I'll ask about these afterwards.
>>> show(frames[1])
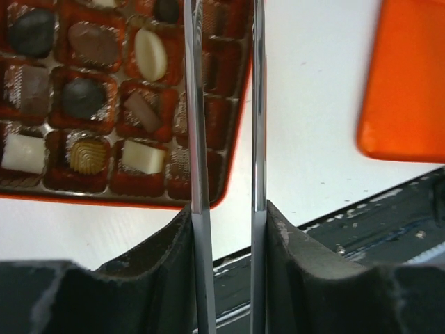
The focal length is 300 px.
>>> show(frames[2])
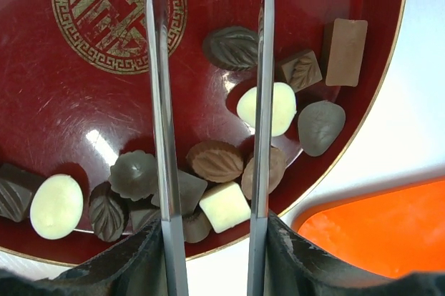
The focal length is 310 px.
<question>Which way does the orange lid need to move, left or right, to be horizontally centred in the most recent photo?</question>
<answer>Left.</answer>
